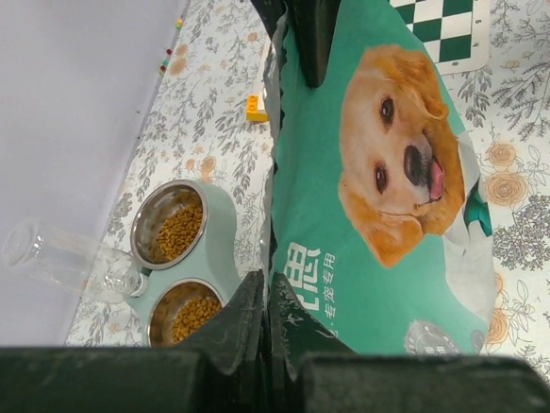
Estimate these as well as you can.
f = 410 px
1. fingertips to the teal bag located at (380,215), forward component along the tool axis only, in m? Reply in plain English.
Along the tool axis, the teal bag located at (380,215) sits beyond the tool tip by 0.055 meters.
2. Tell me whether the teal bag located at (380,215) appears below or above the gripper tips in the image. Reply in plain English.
The teal bag located at (380,215) appears above the gripper tips in the image.
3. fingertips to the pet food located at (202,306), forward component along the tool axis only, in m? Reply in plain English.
Along the tool axis, the pet food located at (202,306) sits beyond the tool tip by 0.179 meters.
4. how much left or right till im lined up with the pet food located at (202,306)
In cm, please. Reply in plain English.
Measured sideways from the fingers, the position of the pet food located at (202,306) is 8.8 centimeters to the left.
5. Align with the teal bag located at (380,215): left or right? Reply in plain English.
The side of the gripper that the teal bag located at (380,215) is on is the right.
